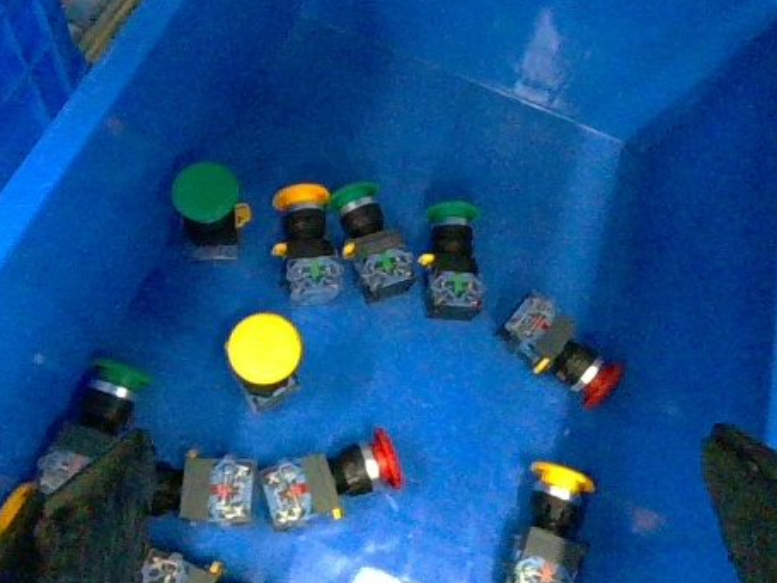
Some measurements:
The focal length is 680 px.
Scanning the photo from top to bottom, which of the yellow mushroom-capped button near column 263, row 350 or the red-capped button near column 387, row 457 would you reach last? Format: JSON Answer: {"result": "the red-capped button"}
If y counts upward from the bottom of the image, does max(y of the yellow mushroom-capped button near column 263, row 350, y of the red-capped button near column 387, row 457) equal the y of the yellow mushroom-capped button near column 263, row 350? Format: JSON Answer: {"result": "yes"}
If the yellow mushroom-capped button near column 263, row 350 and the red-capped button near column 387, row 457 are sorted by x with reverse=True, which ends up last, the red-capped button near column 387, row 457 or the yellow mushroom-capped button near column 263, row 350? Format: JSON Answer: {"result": "the yellow mushroom-capped button"}
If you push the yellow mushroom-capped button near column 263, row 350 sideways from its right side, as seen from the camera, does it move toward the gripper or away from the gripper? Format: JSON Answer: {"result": "away from the gripper"}
